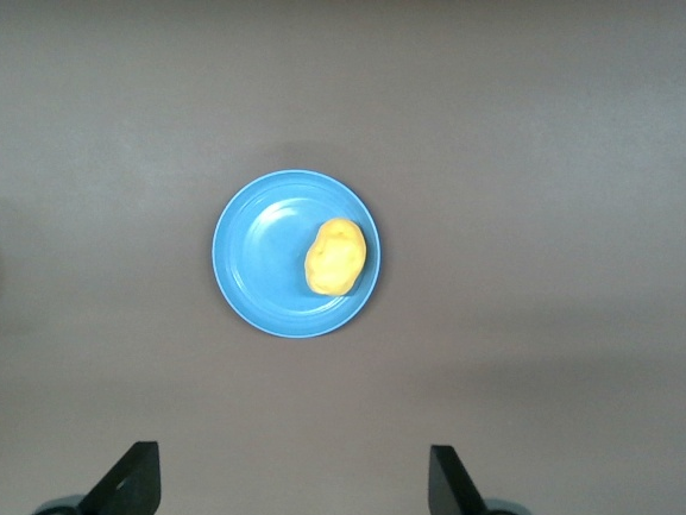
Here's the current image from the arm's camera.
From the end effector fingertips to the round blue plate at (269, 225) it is 16.7 inches.
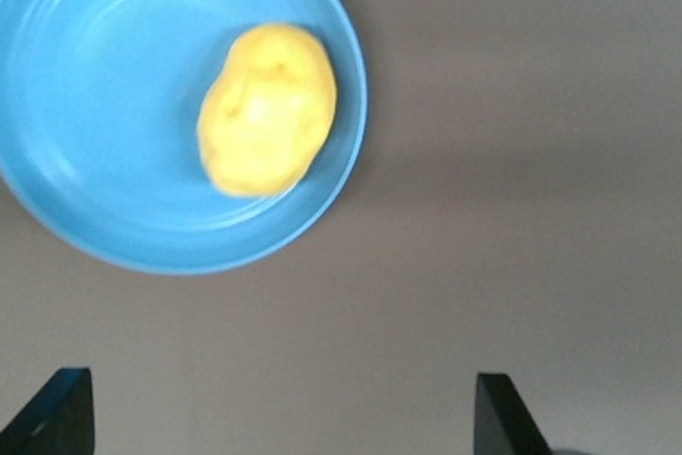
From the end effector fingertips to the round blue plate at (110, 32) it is 9.5 inches.
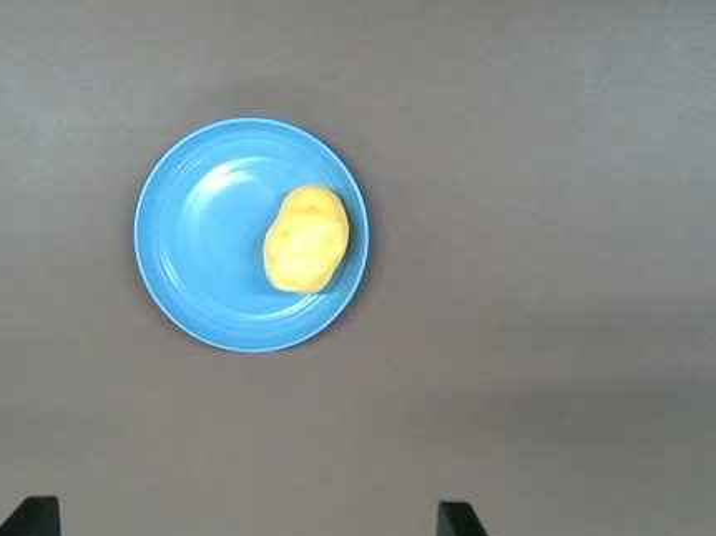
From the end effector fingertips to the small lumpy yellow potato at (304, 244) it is 14.3 inches.
